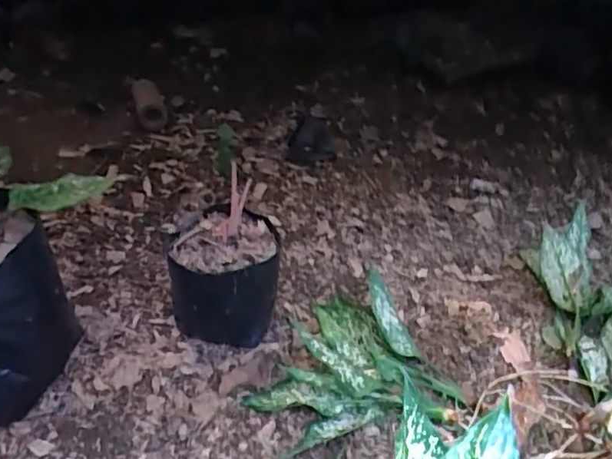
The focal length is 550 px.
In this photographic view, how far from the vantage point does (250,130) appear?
3.385 ft

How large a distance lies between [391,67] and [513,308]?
28.68 inches

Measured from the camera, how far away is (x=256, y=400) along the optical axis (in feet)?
1.905

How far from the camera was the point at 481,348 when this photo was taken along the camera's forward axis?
2.131ft

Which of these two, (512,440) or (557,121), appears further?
(557,121)

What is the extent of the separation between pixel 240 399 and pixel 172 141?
0.561 metres

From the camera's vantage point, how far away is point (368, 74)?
1.254 m

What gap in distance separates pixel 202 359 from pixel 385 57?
0.878m

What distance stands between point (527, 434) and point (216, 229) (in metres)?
0.387

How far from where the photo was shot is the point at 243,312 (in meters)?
0.584

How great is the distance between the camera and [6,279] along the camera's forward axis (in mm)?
457

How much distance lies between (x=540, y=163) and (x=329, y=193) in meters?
0.468

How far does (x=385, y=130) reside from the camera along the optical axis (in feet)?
3.499

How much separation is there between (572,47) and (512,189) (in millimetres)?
519

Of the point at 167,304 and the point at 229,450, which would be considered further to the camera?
the point at 167,304

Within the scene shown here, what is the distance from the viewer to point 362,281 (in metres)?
0.731

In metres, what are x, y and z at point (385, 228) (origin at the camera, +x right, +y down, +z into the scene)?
(0.122, -0.002, 0.842)

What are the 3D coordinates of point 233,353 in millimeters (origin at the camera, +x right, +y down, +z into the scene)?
(-81, 140, 622)

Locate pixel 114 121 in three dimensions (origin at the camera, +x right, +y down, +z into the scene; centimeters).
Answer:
(-35.5, -20.0, 101.8)

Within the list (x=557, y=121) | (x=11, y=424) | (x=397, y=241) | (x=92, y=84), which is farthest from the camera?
(x=557, y=121)

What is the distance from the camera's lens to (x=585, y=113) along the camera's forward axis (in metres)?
1.222

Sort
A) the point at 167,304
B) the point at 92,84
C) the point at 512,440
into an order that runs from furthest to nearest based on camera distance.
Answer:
the point at 92,84, the point at 167,304, the point at 512,440

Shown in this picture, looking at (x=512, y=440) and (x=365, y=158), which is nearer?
(x=512, y=440)
